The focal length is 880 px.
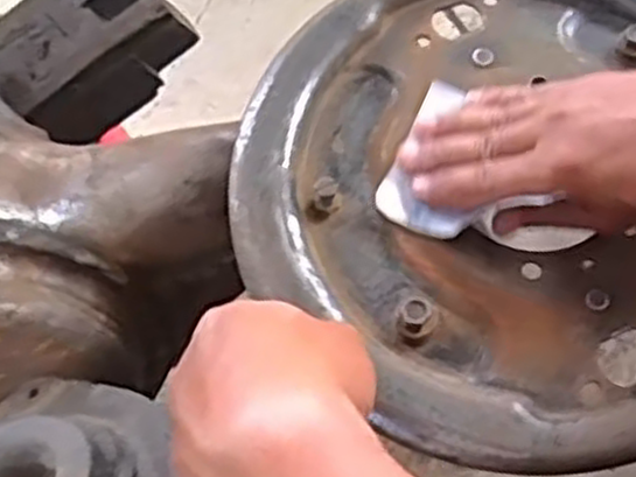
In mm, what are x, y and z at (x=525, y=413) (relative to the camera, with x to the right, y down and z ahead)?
(93, 79, 390)

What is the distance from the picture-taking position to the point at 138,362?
0.513m

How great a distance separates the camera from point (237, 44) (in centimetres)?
92.3

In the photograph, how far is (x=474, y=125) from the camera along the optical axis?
1.468ft

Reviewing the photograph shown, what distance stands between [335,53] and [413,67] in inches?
1.70

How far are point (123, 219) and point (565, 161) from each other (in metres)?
0.230

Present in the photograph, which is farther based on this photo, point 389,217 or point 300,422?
point 389,217

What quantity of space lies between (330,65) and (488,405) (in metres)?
0.204

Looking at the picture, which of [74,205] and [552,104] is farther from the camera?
[74,205]

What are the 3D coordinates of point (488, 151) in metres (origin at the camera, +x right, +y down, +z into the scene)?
(0.084, -0.043, 0.429)

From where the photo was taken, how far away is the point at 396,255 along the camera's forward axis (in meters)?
0.442

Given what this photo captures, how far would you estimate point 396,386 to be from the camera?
39.9 centimetres

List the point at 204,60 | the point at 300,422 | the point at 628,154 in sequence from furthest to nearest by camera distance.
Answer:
1. the point at 204,60
2. the point at 628,154
3. the point at 300,422

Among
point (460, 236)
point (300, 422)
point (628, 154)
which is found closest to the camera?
point (300, 422)

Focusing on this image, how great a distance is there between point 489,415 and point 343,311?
86 millimetres

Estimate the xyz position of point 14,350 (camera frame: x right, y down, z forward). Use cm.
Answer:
(-13.7, 5.1, 46.4)

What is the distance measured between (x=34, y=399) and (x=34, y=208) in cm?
9.1

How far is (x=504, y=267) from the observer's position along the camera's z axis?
431mm

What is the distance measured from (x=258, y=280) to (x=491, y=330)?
0.370 feet

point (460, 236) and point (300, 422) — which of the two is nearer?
point (300, 422)

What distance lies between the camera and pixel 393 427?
39.8cm

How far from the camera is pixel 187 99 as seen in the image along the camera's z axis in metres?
0.931

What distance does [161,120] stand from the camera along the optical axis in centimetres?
93.5
